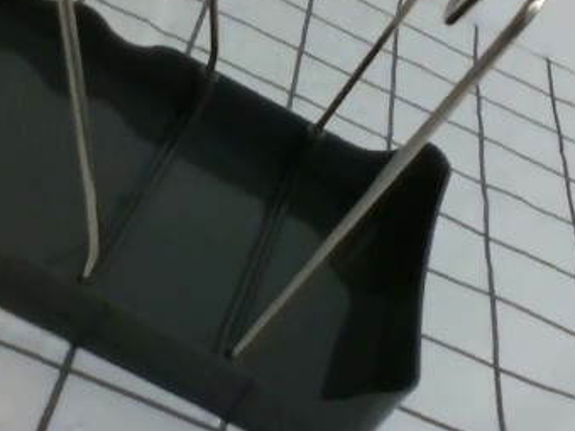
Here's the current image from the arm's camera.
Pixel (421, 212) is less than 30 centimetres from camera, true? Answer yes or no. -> No
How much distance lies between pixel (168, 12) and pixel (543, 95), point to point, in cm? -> 22.3 centimetres
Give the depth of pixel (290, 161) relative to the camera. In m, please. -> 0.405 metres
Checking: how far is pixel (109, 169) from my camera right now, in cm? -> 36.1 centimetres
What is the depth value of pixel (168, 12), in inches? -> 18.1 inches
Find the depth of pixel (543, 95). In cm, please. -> 57.1 centimetres
